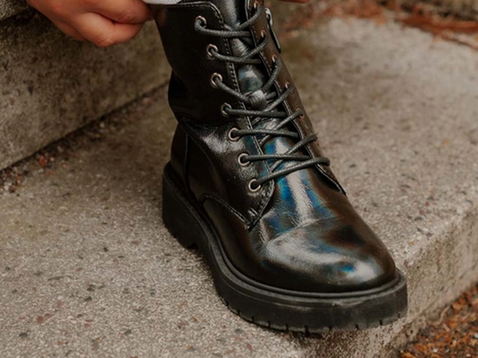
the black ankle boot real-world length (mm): 246
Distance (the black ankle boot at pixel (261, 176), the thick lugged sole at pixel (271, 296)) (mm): 81
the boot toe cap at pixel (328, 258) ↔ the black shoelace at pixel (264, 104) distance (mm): 119
